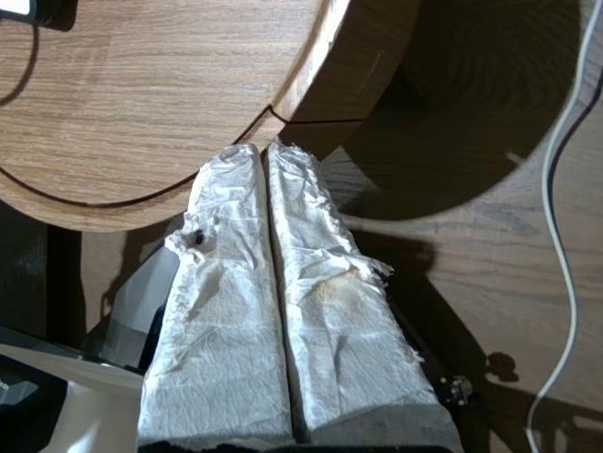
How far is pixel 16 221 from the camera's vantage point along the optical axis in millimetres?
993

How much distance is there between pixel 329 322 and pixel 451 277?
2.878 feet

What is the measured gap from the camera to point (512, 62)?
831 mm

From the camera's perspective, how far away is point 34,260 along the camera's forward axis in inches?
41.81

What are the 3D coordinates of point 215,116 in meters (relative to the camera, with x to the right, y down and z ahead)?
(-0.052, -0.066, 0.352)

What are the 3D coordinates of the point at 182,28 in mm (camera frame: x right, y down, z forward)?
(-72, -120, 349)

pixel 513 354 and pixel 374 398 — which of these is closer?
pixel 374 398

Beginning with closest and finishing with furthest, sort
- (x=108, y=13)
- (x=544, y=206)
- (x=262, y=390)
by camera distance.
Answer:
(x=262, y=390) → (x=108, y=13) → (x=544, y=206)

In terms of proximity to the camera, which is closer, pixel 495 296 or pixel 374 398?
pixel 374 398

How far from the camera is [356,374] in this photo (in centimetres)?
8.1

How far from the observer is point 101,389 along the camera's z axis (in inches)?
15.90

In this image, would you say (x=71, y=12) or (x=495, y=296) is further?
(x=495, y=296)

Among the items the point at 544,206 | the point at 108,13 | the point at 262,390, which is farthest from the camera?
the point at 544,206

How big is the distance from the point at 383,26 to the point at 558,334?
26.69 inches

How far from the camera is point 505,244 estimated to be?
89.1cm

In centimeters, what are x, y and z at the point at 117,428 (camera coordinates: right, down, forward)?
(-12.6, 13.7, 39.5)

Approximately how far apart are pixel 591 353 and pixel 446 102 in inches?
15.63

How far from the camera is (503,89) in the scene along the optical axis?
2.765 ft

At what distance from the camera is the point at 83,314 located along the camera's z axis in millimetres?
1202

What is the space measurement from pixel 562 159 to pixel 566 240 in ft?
0.359

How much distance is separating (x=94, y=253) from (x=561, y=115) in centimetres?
84.3

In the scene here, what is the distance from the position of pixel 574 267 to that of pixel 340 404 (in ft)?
2.842

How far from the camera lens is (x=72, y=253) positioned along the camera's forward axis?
1.173 metres
